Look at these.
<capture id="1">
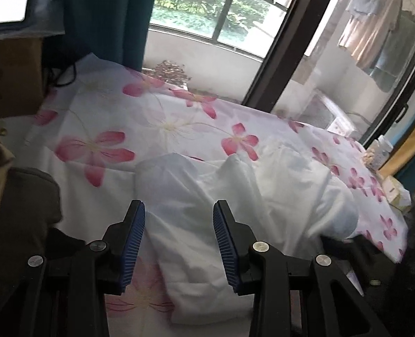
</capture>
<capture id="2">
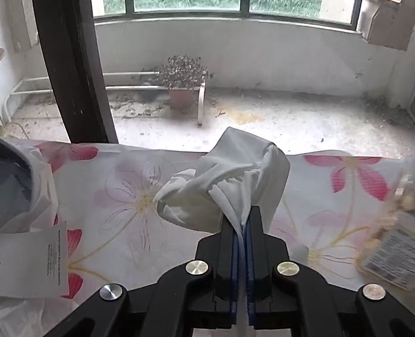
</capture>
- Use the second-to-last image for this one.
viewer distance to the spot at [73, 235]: 17 cm.
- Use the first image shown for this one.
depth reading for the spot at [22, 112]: 21 cm.
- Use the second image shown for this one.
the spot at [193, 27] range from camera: 151 cm.
